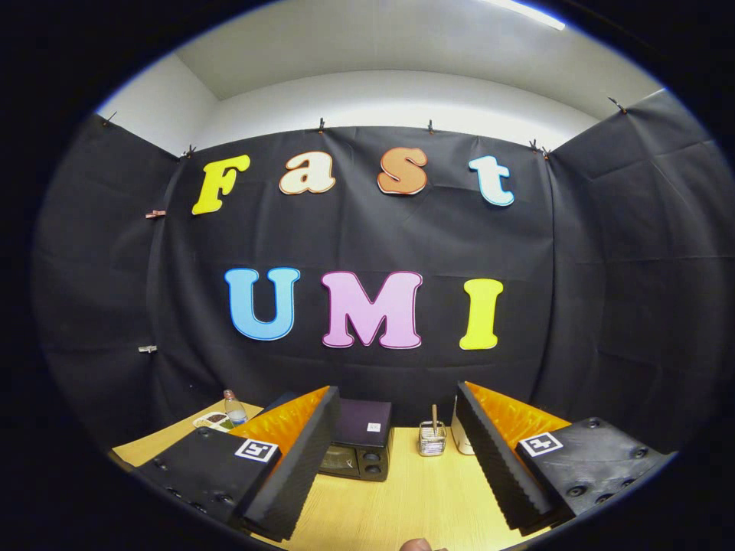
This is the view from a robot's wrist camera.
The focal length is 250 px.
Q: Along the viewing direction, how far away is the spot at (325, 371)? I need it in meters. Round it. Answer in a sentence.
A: The range from the camera to the spot at (325, 371) is 0.90 meters.
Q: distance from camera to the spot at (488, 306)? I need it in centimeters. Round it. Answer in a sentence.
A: The range from the camera to the spot at (488, 306) is 89 centimeters.
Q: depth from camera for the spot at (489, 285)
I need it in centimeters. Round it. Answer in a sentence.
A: The spot at (489, 285) is at a depth of 90 centimeters.
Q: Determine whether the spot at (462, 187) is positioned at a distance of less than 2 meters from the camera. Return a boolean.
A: true
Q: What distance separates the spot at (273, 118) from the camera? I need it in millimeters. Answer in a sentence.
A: The camera sees the spot at (273, 118) at a depth of 1081 millimeters.
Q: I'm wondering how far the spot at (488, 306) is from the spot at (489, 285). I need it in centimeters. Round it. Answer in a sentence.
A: The estimated distance from the spot at (488, 306) to the spot at (489, 285) is 10 centimeters.
